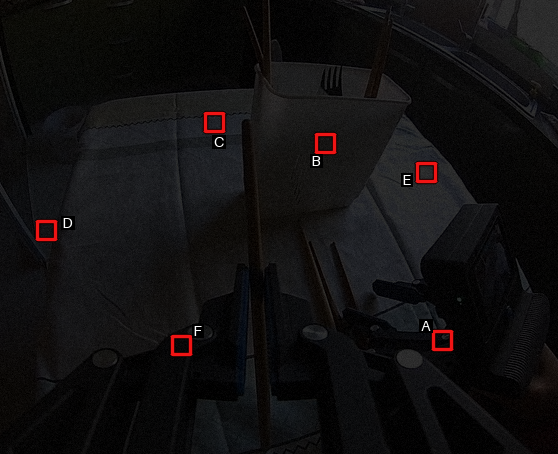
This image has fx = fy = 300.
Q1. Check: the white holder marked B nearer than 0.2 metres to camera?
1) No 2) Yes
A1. 1

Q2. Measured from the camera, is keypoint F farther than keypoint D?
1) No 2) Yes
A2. 1

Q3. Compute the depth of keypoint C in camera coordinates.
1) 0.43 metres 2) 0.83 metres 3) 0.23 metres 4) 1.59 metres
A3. 1

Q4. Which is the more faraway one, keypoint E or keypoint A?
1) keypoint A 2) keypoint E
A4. 2

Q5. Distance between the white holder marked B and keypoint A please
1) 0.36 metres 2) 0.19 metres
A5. 2

